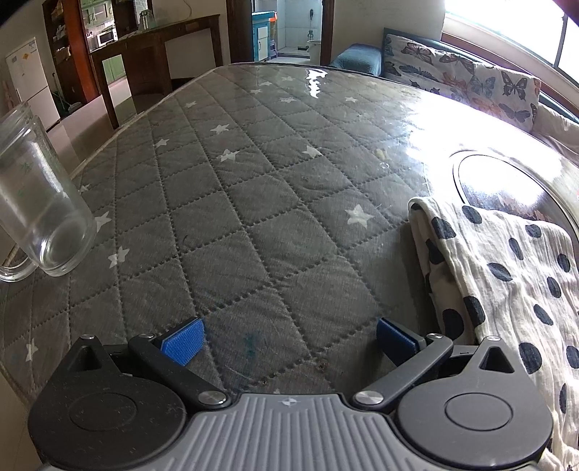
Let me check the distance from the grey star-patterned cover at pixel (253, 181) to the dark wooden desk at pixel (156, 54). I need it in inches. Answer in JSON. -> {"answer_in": 72.5}
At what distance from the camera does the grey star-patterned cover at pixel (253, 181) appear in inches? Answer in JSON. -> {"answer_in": 9.4}
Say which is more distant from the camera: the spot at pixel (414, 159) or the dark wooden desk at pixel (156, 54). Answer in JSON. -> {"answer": "dark wooden desk at pixel (156, 54)"}
